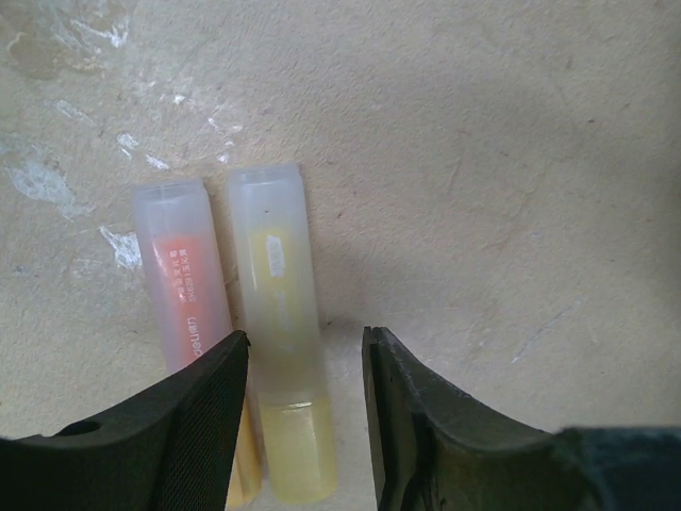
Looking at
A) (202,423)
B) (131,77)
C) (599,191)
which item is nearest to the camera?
(202,423)

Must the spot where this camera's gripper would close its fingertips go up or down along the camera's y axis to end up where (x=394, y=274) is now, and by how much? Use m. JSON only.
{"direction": "up", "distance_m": 0.019}

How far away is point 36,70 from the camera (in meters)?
0.134

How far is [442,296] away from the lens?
16.3cm

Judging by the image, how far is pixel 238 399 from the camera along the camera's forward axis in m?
0.117

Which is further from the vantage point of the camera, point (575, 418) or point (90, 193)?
point (575, 418)

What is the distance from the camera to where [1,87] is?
135mm

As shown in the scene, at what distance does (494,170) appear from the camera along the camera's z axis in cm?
15.3

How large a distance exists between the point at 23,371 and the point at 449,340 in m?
0.152

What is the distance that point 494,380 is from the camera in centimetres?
17.3

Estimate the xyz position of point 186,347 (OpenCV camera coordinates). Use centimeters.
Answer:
(-4.9, 2.9, 14.5)

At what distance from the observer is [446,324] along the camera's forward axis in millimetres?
166

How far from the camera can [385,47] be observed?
0.141 metres

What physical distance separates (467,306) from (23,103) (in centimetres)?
15.8

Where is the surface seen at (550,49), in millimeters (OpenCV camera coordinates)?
(66, -65, 145)

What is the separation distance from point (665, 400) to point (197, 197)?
194mm

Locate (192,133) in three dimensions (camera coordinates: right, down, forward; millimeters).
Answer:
(-46, -38, 142)

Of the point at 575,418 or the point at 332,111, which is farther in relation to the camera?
the point at 575,418

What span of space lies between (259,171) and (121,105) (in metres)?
0.047

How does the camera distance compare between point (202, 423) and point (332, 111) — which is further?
point (332, 111)

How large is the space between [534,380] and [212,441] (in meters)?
0.131

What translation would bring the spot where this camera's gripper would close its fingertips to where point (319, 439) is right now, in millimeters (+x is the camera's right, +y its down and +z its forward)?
(2, 37, 8)

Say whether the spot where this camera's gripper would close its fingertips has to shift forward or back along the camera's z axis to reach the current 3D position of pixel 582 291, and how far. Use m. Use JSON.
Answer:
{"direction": "forward", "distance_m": 0.019}

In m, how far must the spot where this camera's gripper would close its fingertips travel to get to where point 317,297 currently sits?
0.016

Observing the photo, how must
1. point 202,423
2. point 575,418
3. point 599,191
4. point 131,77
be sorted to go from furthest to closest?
point 575,418, point 599,191, point 131,77, point 202,423

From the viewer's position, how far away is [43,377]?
159mm
